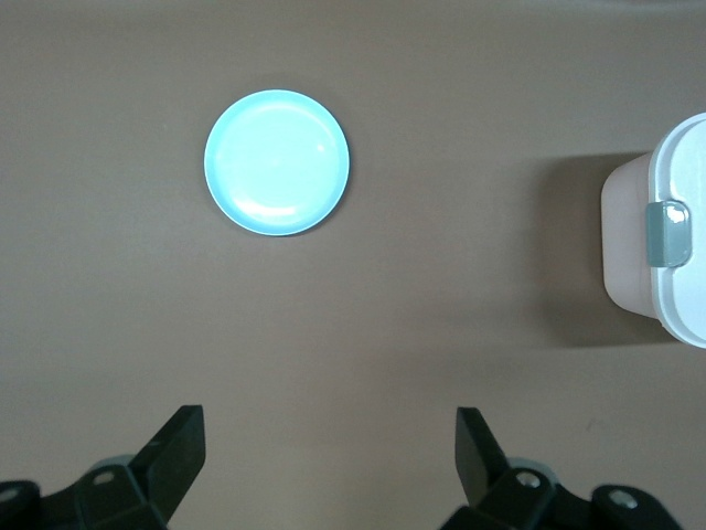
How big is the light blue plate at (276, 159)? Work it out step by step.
Actual size ≈ 18.5 cm
Edge pixels: (225, 111), (328, 214)
Size in the image = √((328 - 225)² + (214 - 111)²) = 146 px
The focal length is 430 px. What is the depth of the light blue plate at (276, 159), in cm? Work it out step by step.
Depth = focal length · actual size / size in the image = 430 · 18.5 / 146 = 54.5 cm
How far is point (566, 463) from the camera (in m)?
0.582
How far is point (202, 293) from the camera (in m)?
0.567
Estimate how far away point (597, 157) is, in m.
0.569
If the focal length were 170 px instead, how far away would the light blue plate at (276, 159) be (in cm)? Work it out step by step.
Depth = focal length · actual size / size in the image = 170 · 18.5 / 146 = 21.5 cm
